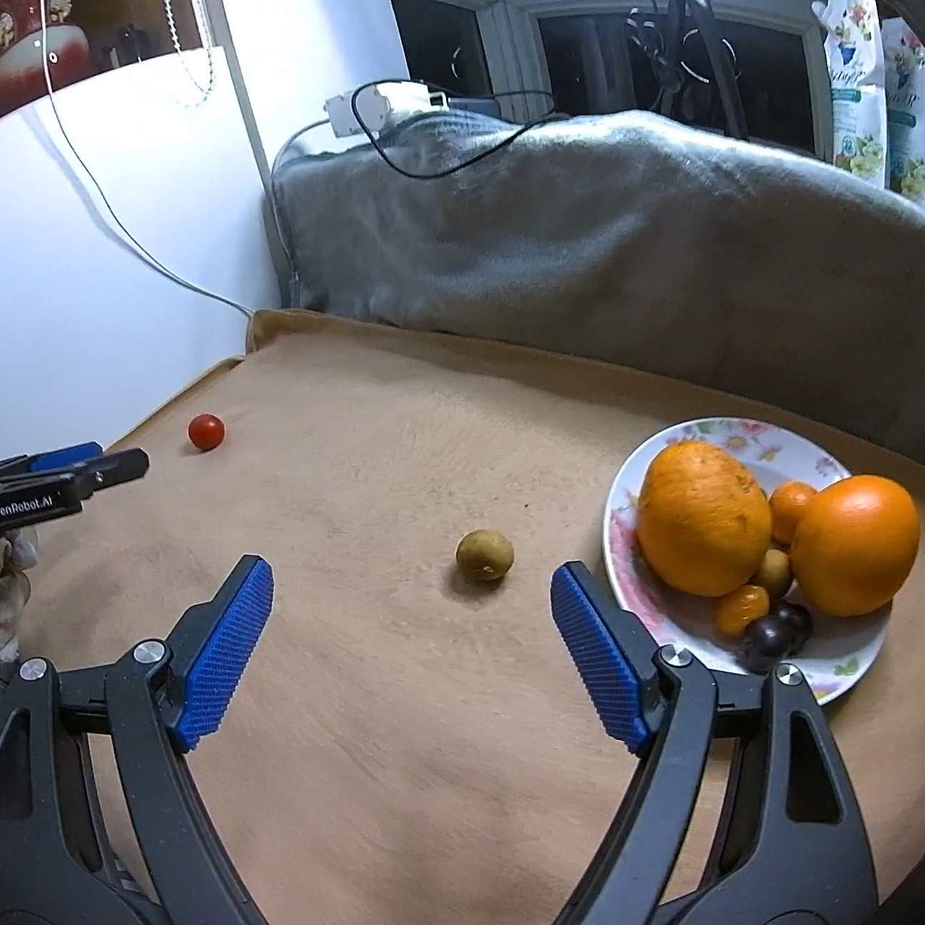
Q1. Let's figure out how wide the small brown-green round fruit at x=485, y=553 is. [mm] Leave out the unit.
A1. 28

Q2. What's the range from the camera to the tan blanket at x=410, y=756? [mm] Leave out the unit.
A2. 153

Q3. Estimate how far from the lens the grey blanket at x=647, y=242 is. [mm] Leave out the unit.
A3. 223

Q4. Which is the closer of the two, the red cherry tomato at x=205, y=432 or the small brown-green round fruit at x=485, y=553?
A4. small brown-green round fruit

